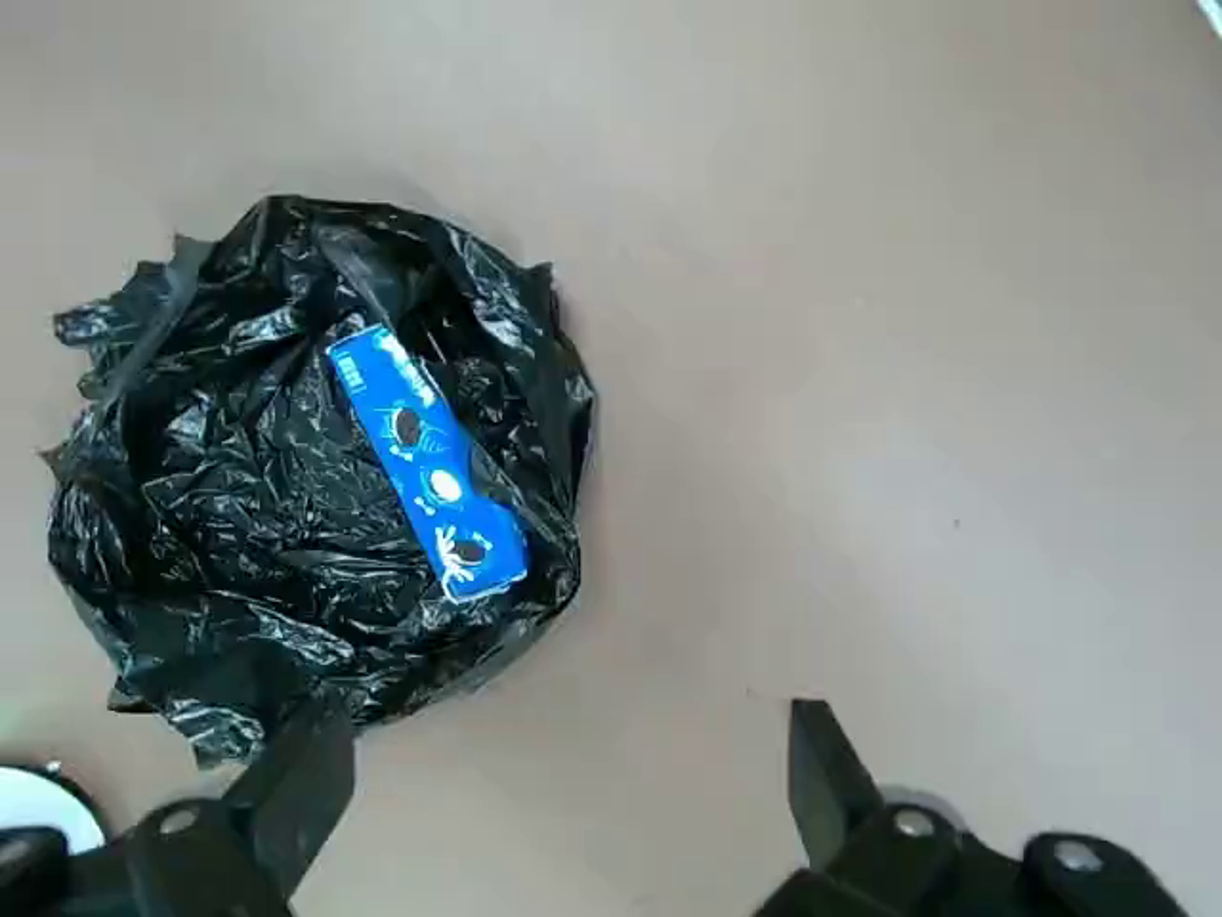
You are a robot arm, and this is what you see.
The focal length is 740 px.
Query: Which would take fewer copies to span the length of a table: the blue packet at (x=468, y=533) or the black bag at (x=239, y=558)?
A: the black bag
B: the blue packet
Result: A
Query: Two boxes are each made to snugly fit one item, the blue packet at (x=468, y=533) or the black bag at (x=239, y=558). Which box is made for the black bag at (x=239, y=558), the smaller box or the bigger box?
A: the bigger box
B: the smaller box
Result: A
